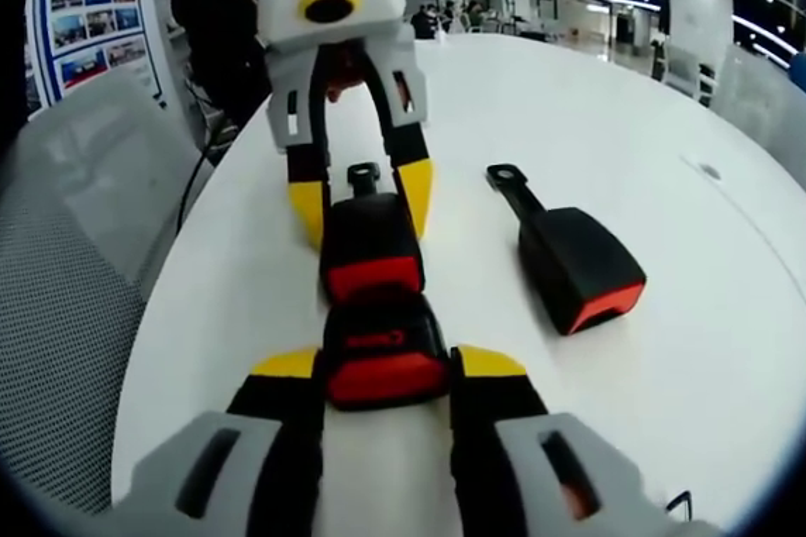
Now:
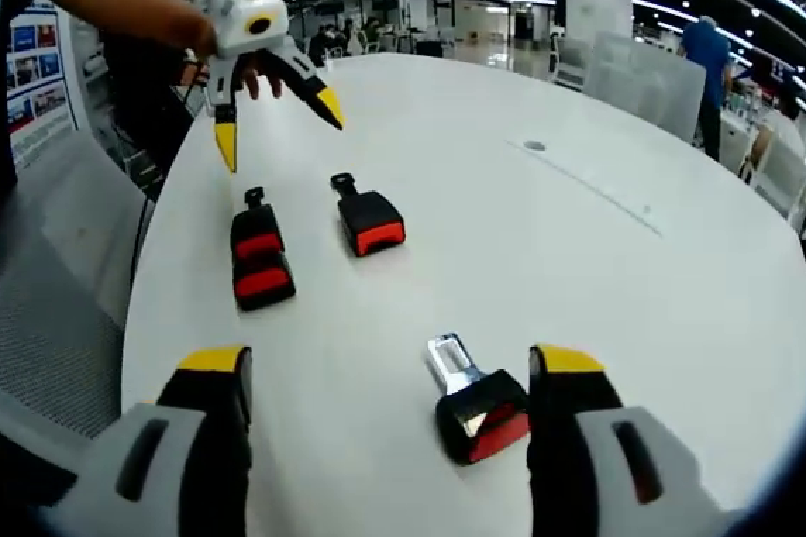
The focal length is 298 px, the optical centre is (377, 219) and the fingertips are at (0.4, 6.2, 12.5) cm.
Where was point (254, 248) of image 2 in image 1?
[374, 279]
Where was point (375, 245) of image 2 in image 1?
[592, 319]
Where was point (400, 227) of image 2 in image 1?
[638, 291]
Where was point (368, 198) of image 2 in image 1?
[571, 221]
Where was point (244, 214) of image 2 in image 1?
[347, 206]
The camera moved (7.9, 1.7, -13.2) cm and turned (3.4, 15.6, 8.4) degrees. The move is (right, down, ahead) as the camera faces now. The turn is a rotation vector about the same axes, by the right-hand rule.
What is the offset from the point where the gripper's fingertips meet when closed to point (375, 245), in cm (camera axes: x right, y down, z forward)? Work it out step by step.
Same point in image 1: (592, 319)
Lens distortion: too large to triangulate
Depth ~ 26.4 cm
Right of the camera = (x - centre x) * depth / focal length = (375 - 377) * 26.4 / 298 = -0.2 cm
Down from the camera = (y - centre y) * depth / focal length = (245 - 219) * 26.4 / 298 = 2.3 cm
From the fingertips = (right, down, depth) - fingertips = (-0.2, 2.3, 26.4) - (0.4, 6.2, 12.5) = (-0.6, -3.9, 13.9) cm
Is that point where the fingertips would close? no
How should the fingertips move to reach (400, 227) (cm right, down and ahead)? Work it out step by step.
Same point in image 1: (638, 291)
Lens distortion: too large to triangulate
Depth ~ 26.1 cm
Right of the camera = (x - centre x) * depth / focal length = (400 - 377) * 26.1 / 298 = 2.0 cm
Down from the camera = (y - centre y) * depth / focal length = (227 - 219) * 26.1 / 298 = 0.7 cm
From the fingertips = (right, down, depth) - fingertips = (2.0, 0.7, 26.1) - (0.4, 6.2, 12.5) = (1.6, -5.5, 13.6) cm
Is that point where the fingertips would close? no
